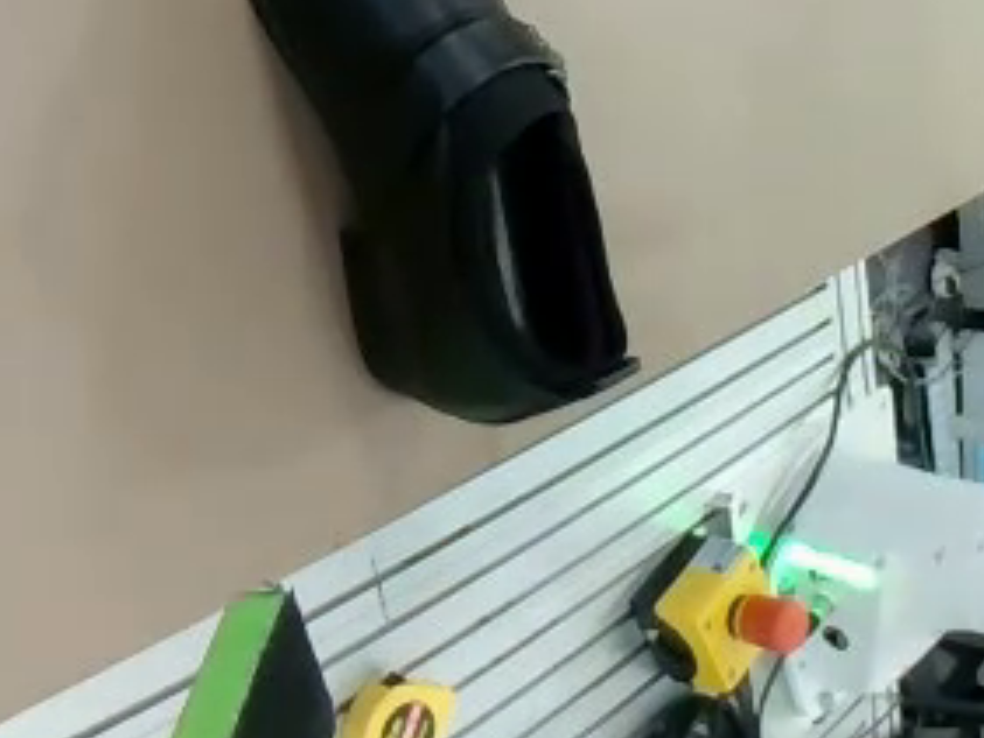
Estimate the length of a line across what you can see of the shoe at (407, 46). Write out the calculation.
Real size ≈ 7.9 cm
Opposite edges: (296, 82), (513, 13)
Size in the image = √((513 − 296)² + (82 − 13)²) = 228 px
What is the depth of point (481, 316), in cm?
40.9
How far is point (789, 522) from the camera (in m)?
0.92
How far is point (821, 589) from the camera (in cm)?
90.9
